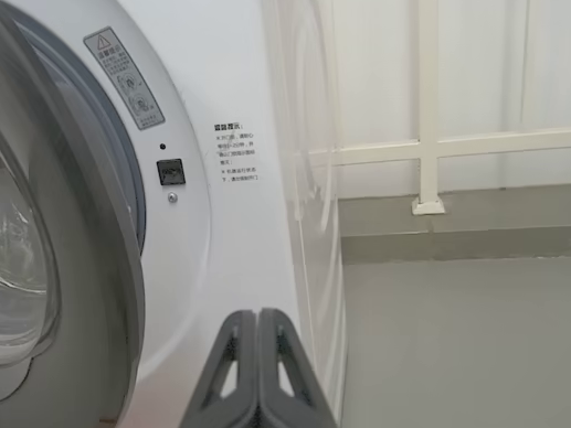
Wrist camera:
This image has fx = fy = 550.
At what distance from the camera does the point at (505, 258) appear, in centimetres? Close to 120.3 centimetres.
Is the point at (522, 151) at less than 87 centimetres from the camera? Nope
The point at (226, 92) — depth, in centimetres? Depth: 39.8 centimetres.
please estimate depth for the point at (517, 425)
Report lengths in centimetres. It's about 74.9 centimetres away.
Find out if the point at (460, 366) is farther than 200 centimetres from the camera Nope
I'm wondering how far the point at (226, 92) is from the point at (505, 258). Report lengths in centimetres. I'd say 97.2 centimetres.
